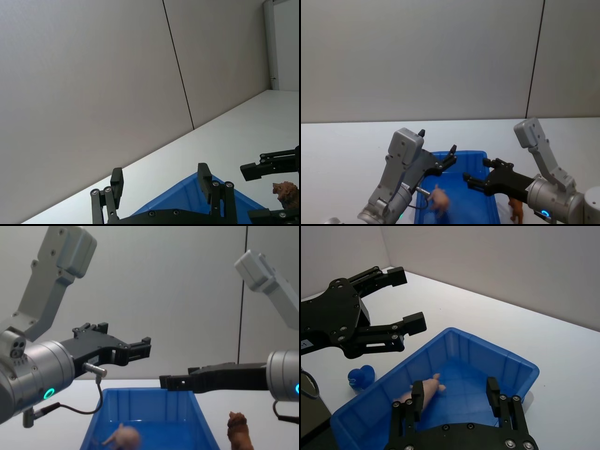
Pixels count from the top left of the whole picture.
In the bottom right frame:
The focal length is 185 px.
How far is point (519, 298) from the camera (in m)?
0.518
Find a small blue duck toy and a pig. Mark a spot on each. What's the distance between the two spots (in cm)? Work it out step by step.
Small blue duck toy: pixel (361, 377), depth ≈ 32.7 cm
Pig: pixel (432, 387), depth ≈ 30.8 cm
Difference in the image plane ≈ 13.0 cm
Depth difference = 32.7 - 30.8 = 1.9 cm
Total distance = √(difference in the image plane² + depth difference²) = √(13.0² + 1.9²) = 13.1 cm
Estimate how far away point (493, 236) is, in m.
0.471
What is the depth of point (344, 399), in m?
0.340
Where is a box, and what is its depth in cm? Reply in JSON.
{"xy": [488, 348], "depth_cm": 31.0}
